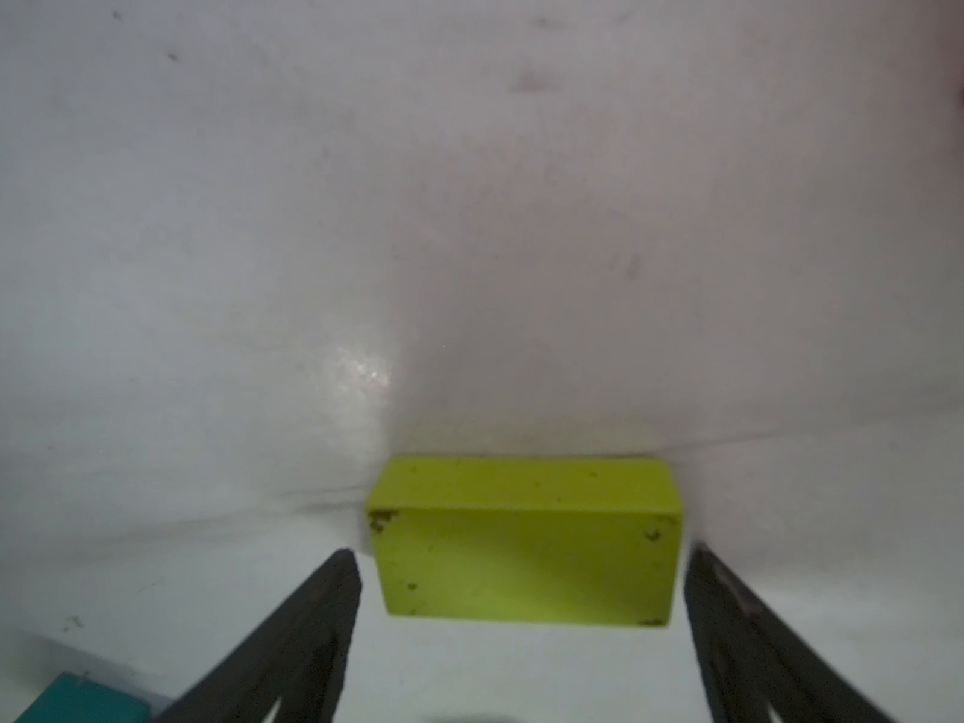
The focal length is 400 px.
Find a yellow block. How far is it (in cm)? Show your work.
Location: (503, 538)
Edge pixels: (371, 534), (680, 543)
Size in the image = √((680 - 371)² + (543 - 534)²) = 309 px
Real size ≈ 5.9 cm
Distance = focal length × real size / size in the image = 400 × 5.9 / 309 = 7.6 cm
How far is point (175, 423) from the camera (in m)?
0.092
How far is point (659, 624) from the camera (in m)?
0.082
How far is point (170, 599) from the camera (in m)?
0.115
